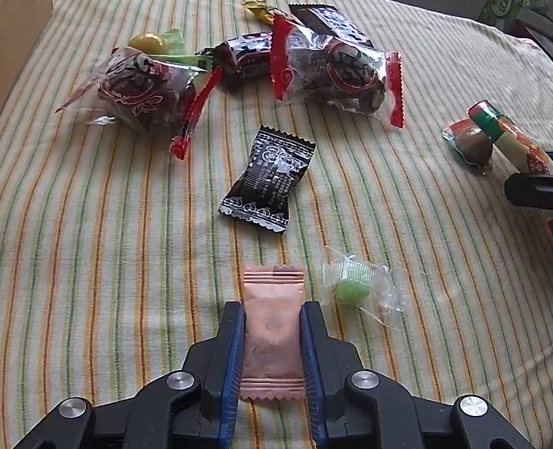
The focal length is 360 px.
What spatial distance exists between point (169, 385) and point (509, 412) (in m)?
0.148

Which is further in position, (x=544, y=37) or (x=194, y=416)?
(x=544, y=37)

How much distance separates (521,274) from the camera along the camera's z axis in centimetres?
16.2

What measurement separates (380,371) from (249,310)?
0.056 m

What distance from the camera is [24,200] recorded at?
0.426 feet

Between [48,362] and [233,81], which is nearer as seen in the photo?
[48,362]

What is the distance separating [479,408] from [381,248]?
9.4 centimetres

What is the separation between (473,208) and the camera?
0.587ft

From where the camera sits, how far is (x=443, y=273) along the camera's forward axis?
153mm

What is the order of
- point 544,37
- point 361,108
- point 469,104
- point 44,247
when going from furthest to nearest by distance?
1. point 544,37
2. point 469,104
3. point 361,108
4. point 44,247

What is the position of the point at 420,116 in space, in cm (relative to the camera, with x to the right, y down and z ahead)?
(9.5, -7.1, 21.4)

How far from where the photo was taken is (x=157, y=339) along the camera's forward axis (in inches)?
4.56

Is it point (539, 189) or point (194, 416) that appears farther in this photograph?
point (539, 189)

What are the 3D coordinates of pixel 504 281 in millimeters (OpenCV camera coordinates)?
(119, 30, 158)

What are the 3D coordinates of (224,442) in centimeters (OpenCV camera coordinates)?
(-1.1, 4.8, 6.7)

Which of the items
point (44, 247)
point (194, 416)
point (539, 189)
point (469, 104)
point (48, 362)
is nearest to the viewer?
point (194, 416)

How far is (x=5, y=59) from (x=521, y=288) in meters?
0.314

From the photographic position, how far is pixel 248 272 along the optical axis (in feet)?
0.422

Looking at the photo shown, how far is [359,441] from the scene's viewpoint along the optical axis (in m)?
0.067

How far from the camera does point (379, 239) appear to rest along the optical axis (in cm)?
15.5

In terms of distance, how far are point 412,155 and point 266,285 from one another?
4.75 inches

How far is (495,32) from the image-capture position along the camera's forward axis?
13.26 inches

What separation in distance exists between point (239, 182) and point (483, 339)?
0.132 metres
